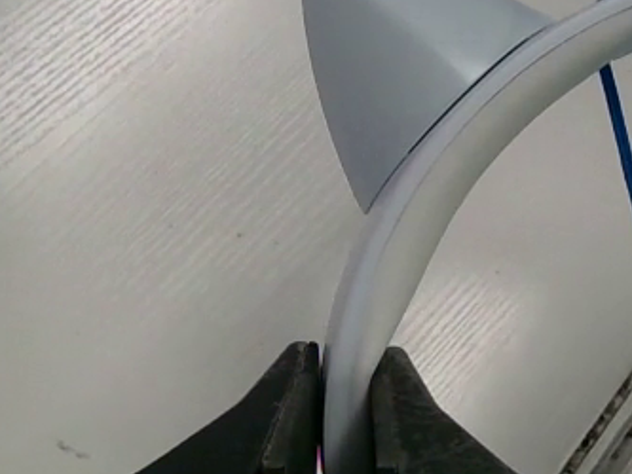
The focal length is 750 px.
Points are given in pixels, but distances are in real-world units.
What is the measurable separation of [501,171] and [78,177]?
0.20 metres

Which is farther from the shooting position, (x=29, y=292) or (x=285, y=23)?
(x=285, y=23)

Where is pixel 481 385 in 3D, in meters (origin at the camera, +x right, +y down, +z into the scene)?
(0.082, 0.074, 0.361)

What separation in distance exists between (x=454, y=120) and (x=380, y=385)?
4.5cm

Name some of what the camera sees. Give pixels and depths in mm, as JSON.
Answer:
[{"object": "white headband", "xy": [418, 220], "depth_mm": 121}]

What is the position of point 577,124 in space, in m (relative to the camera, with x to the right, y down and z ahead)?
(0.141, -0.061, 0.392)

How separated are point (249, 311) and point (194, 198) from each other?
0.06 meters

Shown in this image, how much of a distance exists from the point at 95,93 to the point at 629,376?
11.87 inches

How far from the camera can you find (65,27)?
0.32m

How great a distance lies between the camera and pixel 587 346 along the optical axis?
0.38 m

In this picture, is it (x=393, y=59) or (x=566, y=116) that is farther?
(x=566, y=116)

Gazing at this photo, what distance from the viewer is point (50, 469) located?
0.988 feet

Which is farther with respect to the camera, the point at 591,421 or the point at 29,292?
the point at 591,421

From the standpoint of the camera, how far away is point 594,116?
39.6 centimetres

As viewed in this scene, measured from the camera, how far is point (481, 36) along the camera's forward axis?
126 millimetres

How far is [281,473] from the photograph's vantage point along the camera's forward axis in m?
0.09

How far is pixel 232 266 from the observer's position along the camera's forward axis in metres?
0.33

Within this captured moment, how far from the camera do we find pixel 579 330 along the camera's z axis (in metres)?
0.38
